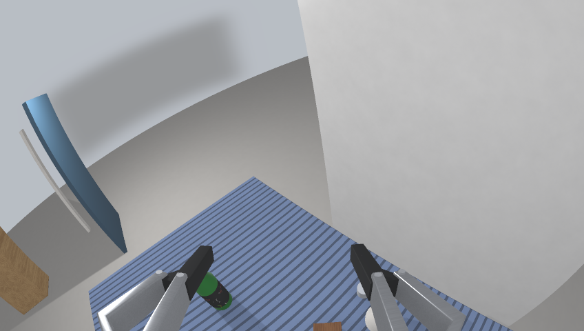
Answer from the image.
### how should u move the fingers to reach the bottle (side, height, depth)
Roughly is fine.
The fingertips need to go 5 inches to the left, 7 inches down and 7 inches forward.

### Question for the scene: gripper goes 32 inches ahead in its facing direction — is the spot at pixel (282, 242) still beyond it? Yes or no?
No

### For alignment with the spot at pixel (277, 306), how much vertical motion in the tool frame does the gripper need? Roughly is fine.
9 inches down in the tool frame.

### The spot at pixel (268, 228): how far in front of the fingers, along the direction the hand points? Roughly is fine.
15 inches along the approach axis.

